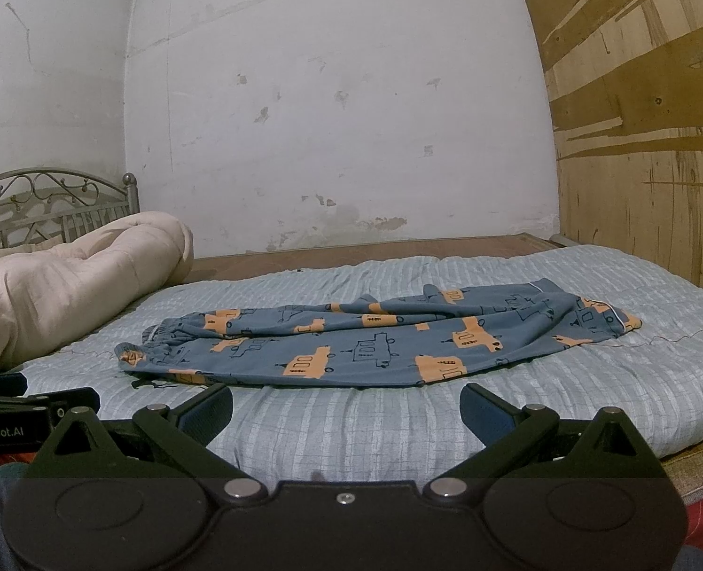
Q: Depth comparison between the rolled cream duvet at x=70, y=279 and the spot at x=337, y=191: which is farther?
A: the spot at x=337, y=191
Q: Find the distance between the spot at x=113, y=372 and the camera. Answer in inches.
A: 13.6 inches
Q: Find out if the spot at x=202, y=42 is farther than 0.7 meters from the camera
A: yes
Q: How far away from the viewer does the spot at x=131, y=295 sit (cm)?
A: 74.2 centimeters
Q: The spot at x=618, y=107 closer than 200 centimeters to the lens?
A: yes
